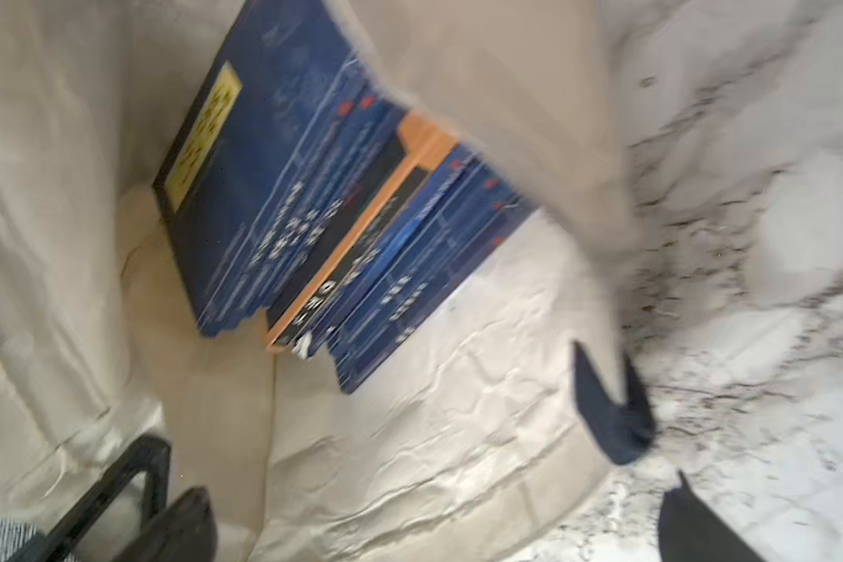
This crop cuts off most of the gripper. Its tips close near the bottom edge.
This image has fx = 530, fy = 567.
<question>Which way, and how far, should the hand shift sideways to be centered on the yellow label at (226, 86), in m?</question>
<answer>left by 0.13 metres</answer>
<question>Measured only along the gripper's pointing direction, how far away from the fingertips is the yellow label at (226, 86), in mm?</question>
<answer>257 millimetres</answer>
